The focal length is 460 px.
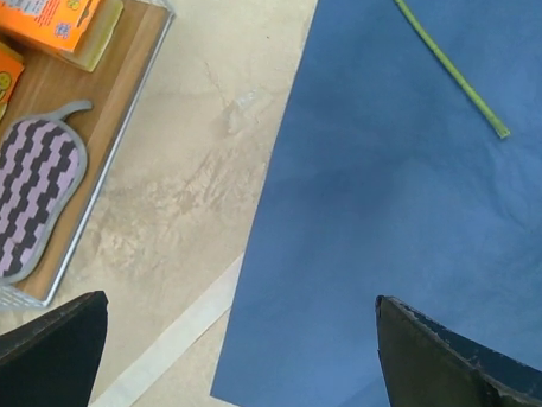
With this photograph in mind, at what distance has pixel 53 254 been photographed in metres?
0.409

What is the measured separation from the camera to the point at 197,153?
0.413 metres

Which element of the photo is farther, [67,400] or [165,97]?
[165,97]

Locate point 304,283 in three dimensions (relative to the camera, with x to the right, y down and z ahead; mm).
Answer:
(26, 64, 368)

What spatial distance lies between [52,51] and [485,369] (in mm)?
441

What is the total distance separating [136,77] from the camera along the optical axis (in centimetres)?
42.9

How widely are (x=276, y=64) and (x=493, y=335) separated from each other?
0.280 m

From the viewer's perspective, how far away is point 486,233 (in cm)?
34.6

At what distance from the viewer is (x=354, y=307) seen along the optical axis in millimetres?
356

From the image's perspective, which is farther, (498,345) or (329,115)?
(329,115)

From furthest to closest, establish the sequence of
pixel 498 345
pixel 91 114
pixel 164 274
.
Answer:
pixel 91 114 → pixel 164 274 → pixel 498 345

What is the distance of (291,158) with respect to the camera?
1.282ft

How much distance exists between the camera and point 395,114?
0.379 meters

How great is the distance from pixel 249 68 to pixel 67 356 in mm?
344

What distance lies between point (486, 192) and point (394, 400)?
267 millimetres

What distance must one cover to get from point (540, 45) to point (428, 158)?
122 millimetres

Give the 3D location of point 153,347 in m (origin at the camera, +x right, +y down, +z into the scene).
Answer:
(-0.100, 0.122, 0.386)

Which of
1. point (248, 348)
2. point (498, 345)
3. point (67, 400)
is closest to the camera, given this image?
point (67, 400)

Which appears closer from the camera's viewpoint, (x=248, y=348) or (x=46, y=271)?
(x=248, y=348)

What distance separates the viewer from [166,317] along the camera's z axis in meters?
0.389

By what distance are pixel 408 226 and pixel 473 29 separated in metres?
0.169

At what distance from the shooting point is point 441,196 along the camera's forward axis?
1.174 feet

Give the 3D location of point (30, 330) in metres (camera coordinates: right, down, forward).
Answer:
(-0.056, 0.030, 0.105)
